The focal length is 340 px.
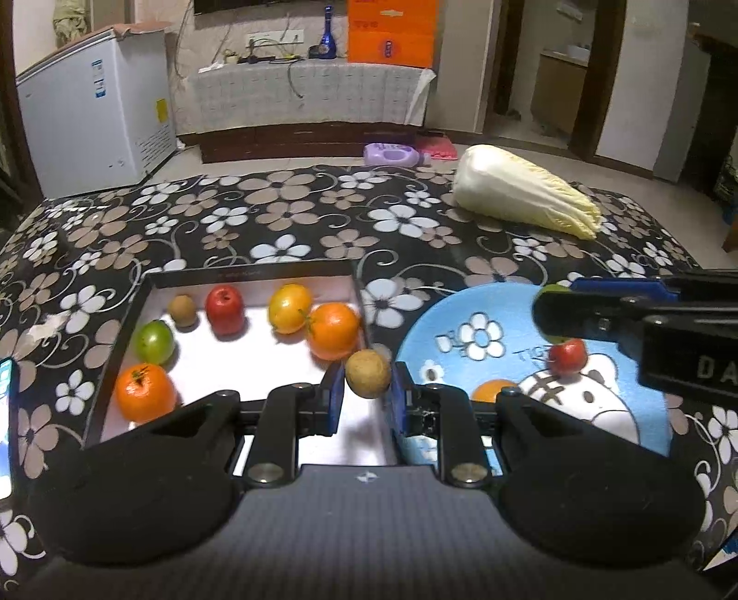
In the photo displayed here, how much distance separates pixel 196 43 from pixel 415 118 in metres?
1.41

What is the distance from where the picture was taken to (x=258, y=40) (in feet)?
5.05

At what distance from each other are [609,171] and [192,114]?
292.0cm

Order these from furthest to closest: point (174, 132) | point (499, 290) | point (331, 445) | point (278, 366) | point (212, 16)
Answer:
point (174, 132), point (212, 16), point (499, 290), point (278, 366), point (331, 445)

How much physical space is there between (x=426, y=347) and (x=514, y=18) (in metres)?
3.53

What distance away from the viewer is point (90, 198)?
0.43 meters

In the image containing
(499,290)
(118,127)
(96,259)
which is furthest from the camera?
(118,127)

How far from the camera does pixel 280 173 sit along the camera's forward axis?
47.7 centimetres

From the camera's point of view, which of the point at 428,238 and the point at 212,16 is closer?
the point at 428,238

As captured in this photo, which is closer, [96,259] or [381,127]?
[96,259]

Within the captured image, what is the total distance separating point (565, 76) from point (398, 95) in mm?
2057

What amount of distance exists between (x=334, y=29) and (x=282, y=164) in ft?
2.72

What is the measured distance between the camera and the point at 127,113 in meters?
1.21

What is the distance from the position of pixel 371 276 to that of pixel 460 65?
6.563ft

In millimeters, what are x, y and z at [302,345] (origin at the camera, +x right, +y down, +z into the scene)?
(-48, 41, 249)

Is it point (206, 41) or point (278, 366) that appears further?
point (206, 41)

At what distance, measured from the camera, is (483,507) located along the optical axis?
0.05 m

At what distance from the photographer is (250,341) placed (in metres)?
0.25

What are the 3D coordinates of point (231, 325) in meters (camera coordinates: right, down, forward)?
(-0.101, 0.026, 0.239)

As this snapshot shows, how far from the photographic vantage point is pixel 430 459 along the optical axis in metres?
0.17

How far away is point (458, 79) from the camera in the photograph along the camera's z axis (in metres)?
1.76

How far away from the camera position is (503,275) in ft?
1.07

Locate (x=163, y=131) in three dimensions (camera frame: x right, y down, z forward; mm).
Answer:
(-1206, -929, 1606)
